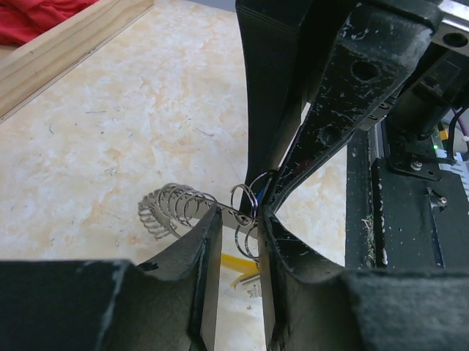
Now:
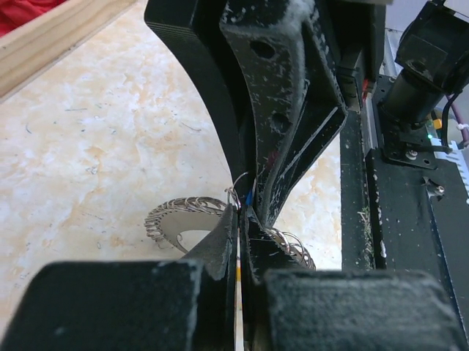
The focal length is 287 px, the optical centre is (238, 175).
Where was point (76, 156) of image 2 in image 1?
[96, 157]
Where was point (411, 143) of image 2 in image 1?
[416, 154]
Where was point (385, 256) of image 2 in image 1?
[386, 263]
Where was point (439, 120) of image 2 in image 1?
[445, 131]
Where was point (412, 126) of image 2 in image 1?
[419, 137]
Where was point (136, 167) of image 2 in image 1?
[152, 169]
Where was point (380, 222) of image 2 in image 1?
[383, 230]
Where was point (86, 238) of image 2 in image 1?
[105, 236]
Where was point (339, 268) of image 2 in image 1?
on the gripper
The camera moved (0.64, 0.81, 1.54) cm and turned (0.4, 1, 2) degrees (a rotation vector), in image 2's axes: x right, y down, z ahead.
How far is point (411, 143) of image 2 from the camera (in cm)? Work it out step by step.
Same point in image 1: (416, 154)
Lens distortion: small
Without the rotation = (416, 154) rotated by (-0.4, -1, -2) degrees = (408, 150)
Parallax in y = 150 − 143 = 7 px, too small to triangulate
Depth ≈ 36.3 cm
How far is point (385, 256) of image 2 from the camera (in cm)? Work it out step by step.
Same point in image 1: (386, 263)
Lens distortion: small
Without the rotation = (386, 263) rotated by (-0.4, -1, -2) degrees = (383, 259)
Parallax in y = 259 − 256 = 3 px, too small to triangulate
Depth ≈ 28.0 cm
